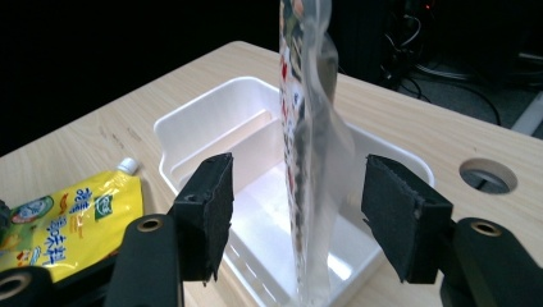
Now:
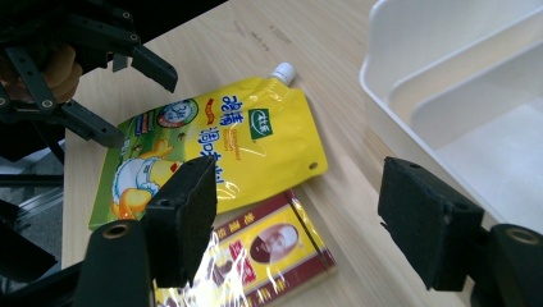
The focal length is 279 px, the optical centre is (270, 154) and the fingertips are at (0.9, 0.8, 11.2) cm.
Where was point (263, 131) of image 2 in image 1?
[104, 212]
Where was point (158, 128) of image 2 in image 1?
[10, 225]
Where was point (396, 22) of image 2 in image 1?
[176, 130]
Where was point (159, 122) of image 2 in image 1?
[13, 220]
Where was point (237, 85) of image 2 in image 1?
[91, 178]
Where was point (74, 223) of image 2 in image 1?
out of view
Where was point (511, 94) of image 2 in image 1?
[261, 161]
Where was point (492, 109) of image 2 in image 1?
[250, 173]
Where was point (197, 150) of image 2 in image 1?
[44, 237]
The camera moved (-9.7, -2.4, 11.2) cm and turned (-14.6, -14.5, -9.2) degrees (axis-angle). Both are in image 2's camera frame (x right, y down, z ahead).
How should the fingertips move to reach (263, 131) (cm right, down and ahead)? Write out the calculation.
In image 1: (104, 212)
Lens distortion: small
Without the rotation = (104, 212) rotated by (14.6, 14.5, 9.2) degrees = (189, 119)
Shift in x = 189 − 263 = -74 px
Pixels from centre = 189 − 270 = -81 px
Depth = (focal length × move right − pixels from centre × move ahead) ÷ shift = (279 × (-9.7) − (-81) × 11.2) ÷ (-74) = (-2706.3 − (-907.2)) ÷ (-74) = -1799.1 ÷ (-74) = 24.3 cm
Right of the camera = (x − centre x) × depth ÷ focal length = (263 − 270) × 24.3 ÷ 279 = -0.6 cm
Down from the camera = (y − centre y) × depth ÷ focal length = (131 − 154) × 24.3 ÷ 279 = -2.0 cm
Offset = (right, down, depth) − fingertips = (-0.6, -2.0, 24.3) − (0.9, 0.8, 11.2) = (-1.5, -2.8, 13.1) cm
Between the fingers? no
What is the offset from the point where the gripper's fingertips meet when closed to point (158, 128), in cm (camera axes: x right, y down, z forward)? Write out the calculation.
In image 1: (10, 225)
Lens distortion: small
Without the rotation = (10, 225) rotated by (14.6, 14.5, 9.2) degrees = (120, 117)
Shift in x = 120 − 158 = -38 px
Pixels from centre = 120 − 270 = -150 px
Depth = (focal length × move right − pixels from centre × move ahead) ÷ shift = (279 × (-9.7) − (-150) × 11.2) ÷ (-38) = (-2706.3 − (-1680)) ÷ (-38) = -1026.3 ÷ (-38) = 27.0 cm
Right of the camera = (x − centre x) × depth ÷ focal length = (158 − 270) × 27.0 ÷ 279 = -10.8 cm
Down from the camera = (y − centre y) × depth ÷ focal length = (128 − 154) × 27.0 ÷ 279 = -2.5 cm
Offset = (right, down, depth) − fingertips = (-10.8, -2.5, 27.0) − (0.9, 0.8, 11.2) = (-11.7, -3.3, 15.8) cm
Between the fingers? no
